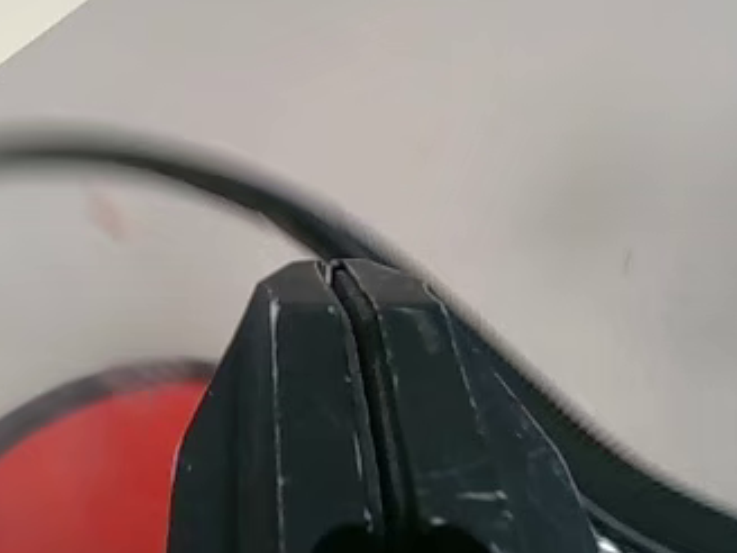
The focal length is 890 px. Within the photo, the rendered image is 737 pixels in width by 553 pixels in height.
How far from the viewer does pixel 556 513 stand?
0.064 meters

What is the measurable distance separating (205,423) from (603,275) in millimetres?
283

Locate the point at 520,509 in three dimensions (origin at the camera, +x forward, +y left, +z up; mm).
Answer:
(64, -10, -16)

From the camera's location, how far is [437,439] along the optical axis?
6.7cm

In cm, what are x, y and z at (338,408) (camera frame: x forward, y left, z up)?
(6.7, 0.2, -1.0)

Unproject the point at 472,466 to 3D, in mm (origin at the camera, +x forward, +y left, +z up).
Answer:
(65, -7, -13)

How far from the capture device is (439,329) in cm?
7.7

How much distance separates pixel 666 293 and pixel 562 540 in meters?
0.281

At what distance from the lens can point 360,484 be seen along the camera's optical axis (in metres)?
0.063

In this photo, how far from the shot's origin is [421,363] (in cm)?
7.3

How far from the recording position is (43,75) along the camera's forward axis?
1.614 ft

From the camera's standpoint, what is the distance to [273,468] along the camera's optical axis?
6.2cm

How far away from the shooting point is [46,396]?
9.77 inches

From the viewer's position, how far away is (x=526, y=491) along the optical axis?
65 millimetres

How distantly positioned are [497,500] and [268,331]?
0.023m
